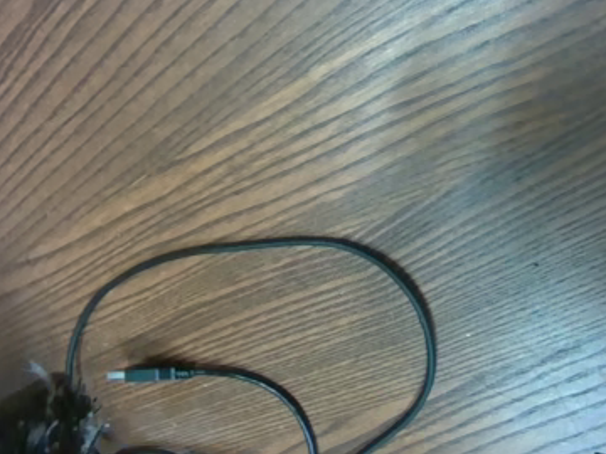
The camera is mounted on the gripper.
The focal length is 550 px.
Going by depth from the camera, is the spot at pixel [470, 417] the nearer one relative to the spot at pixel [581, 338]? Answer in JSON.

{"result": false}

Going by depth from the camera, is the spot at pixel [19, 21] the nearer one relative to the spot at pixel [539, 22]? Answer in JSON.

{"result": false}

Going by depth from the camera, is the spot at pixel [377, 34] the nearer one relative to the spot at pixel [308, 205]? Answer in JSON.

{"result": true}

What is the true 3D distance from the spot at pixel [539, 22] to the spot at pixel [421, 137] (m)? Answer in JSON.

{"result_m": 0.064}

Let me check the distance from the spot at pixel [308, 205] to the spot at pixel [377, 34]. Give it in m. Answer in JSON.

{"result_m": 0.085}

I need to know: is the spot at pixel [421, 137] over 0.1 m from the camera? Answer in JSON.

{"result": true}

Between the spot at pixel [470, 417] and the spot at pixel [19, 21], what's the distance (m)? Answer in JSON.

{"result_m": 0.301}

